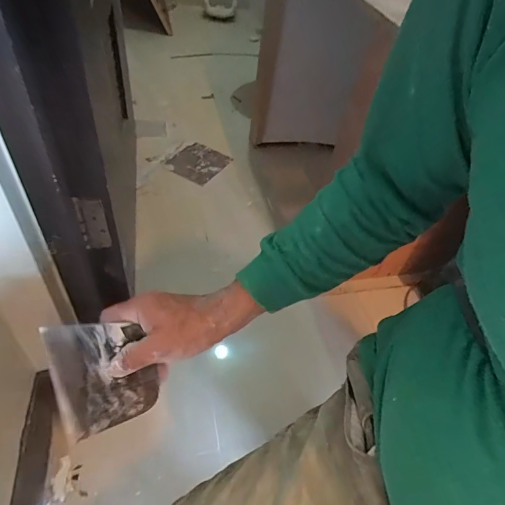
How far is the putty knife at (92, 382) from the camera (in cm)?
40.2
